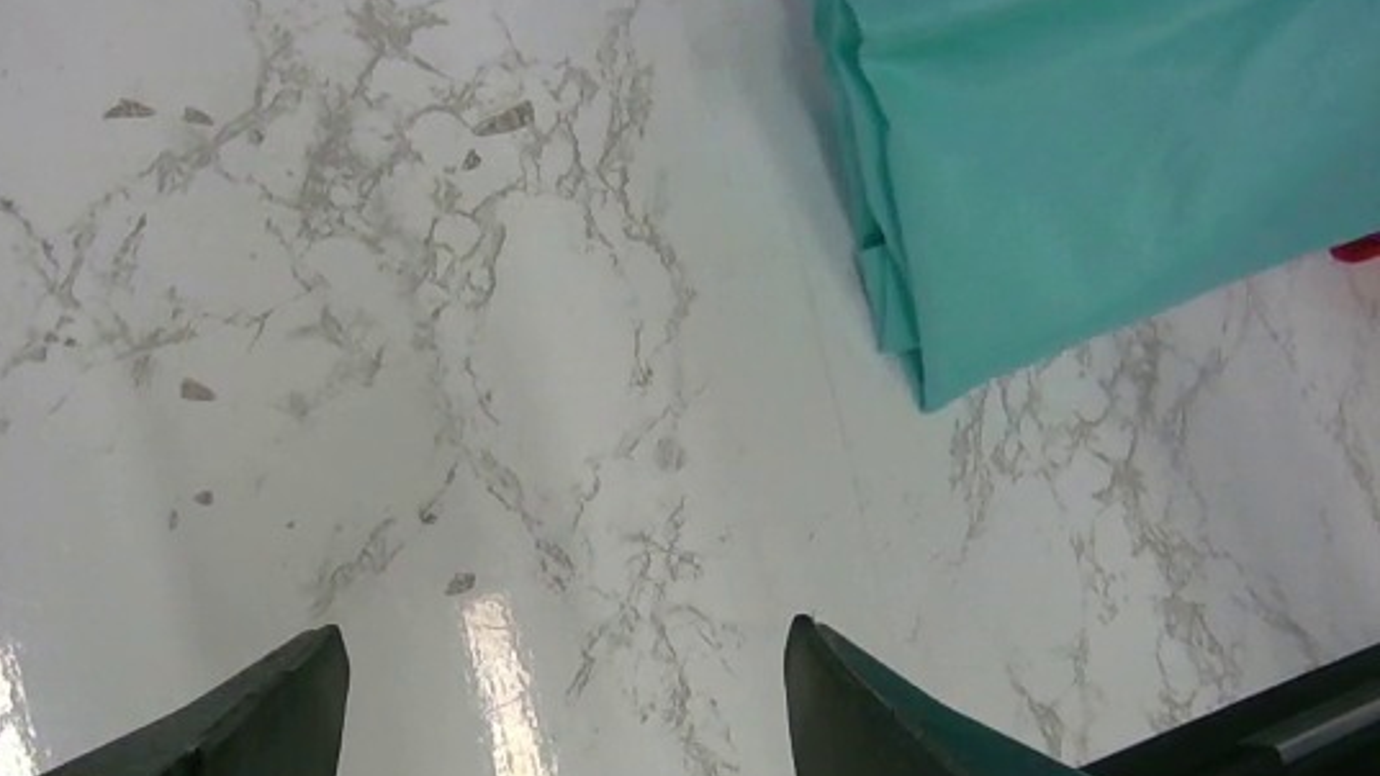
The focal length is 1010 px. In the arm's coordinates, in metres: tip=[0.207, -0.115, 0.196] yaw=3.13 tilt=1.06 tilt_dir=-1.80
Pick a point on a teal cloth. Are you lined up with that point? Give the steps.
Teal cloth: at (1108, 109)
Spot straight below the gripper: (355, 663)
Error right in the picture ≈ 0.240 m
Error up in the picture ≈ 0.191 m
Picture right, in the arm's axes = (cos(yaw), sin(yaw)) = (cos(3.13), sin(3.13)) = (-1.000, 0.012)
Picture up, in the arm's axes = (-sin(yaw), cos(yaw)) = (-0.012, -1.000)
Move = error right × picture right + error up × picture up = 0.240 × (-1.000, 0.012) + 0.191 × (-0.012, -1.000) = (-0.242, -0.188) m
Target = tip + move = (0.207, -0.115) + (-0.242, -0.188) = (-0.035, -0.303) m
Distance to move = √((-0.242)² + (-0.188)²) = 0.306 m
Lined up (within 0.02 m)? 0.306 ≥ 0.02, so no
